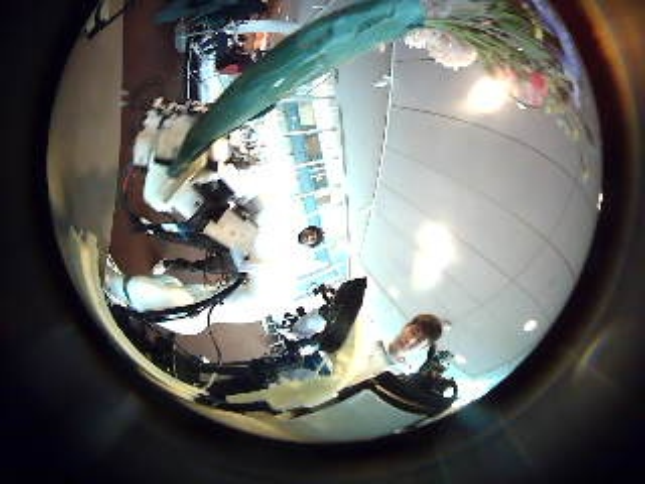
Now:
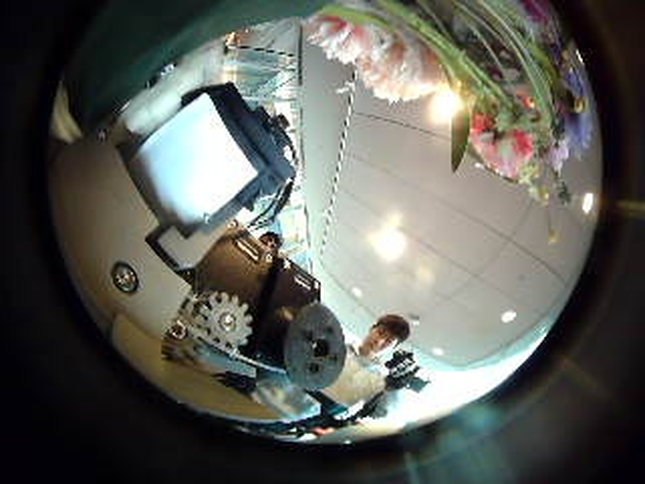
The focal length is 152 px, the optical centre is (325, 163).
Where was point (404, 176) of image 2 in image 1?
[449, 171]
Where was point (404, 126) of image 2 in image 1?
[448, 117]
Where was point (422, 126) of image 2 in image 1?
[466, 116]
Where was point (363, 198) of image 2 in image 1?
[407, 195]
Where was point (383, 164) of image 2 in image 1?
[428, 158]
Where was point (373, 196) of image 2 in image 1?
[418, 193]
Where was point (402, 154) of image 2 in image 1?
[447, 147]
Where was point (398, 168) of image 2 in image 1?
[443, 163]
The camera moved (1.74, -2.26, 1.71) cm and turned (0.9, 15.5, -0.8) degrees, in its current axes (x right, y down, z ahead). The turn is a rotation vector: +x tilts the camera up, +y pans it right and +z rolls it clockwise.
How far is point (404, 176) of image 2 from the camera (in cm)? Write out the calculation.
In image 1: (449, 171)
Lens distortion: too large to triangulate
Depth by eye ≈ 152.9 cm
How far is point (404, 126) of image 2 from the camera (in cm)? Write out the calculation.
In image 1: (448, 117)
Lens distortion: too large to triangulate
Depth by eye ≈ 143.8 cm
